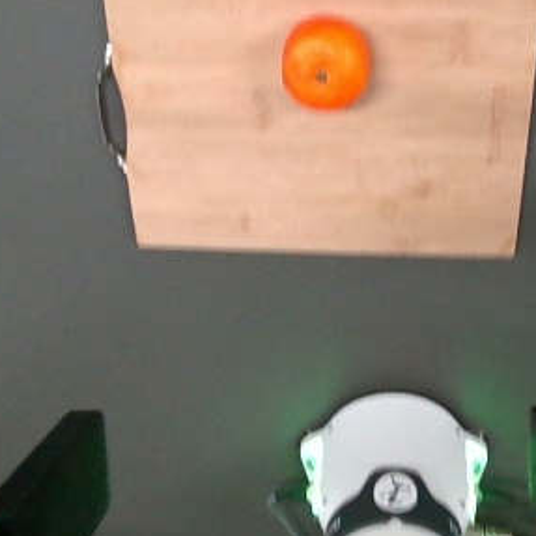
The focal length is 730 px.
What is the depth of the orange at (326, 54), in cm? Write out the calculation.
Physical span ≈ 6.6 cm
Endpoints: (326, 15), (326, 109)
Apparent span = 109 - 15 = 94 px
Depth = focal length * physical span / apparent span = 730 * 6.6 / 94 = 51.3 cm
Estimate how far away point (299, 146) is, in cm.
58.9
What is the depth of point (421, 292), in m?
0.65
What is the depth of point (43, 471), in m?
0.12
